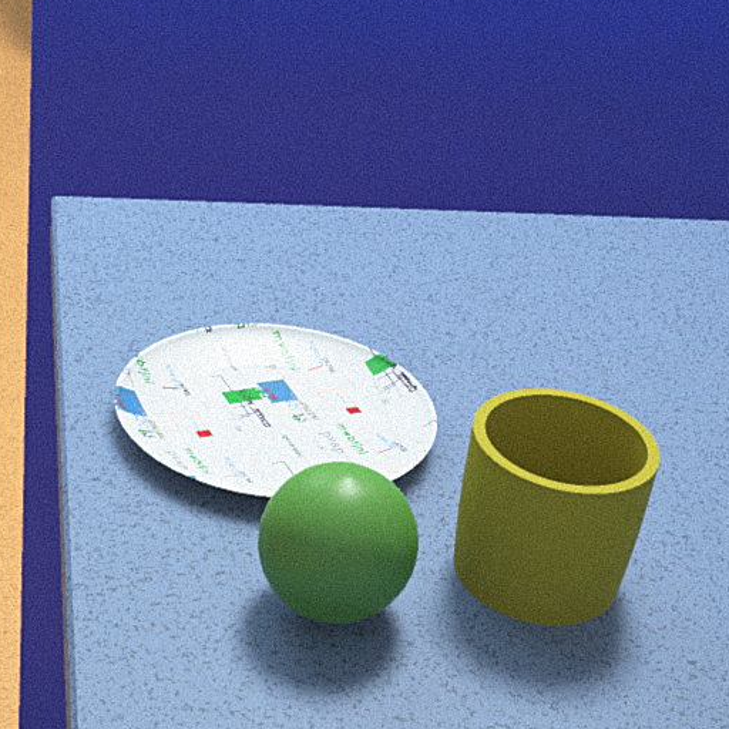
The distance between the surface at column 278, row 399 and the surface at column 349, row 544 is 16cm.
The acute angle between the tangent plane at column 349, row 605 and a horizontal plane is 77 deg.
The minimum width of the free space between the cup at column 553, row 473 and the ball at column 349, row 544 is 2cm.
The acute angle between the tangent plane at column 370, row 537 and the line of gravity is 40 deg.
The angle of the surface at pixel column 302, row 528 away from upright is 38 deg.
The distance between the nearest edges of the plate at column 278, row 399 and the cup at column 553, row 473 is 3cm.
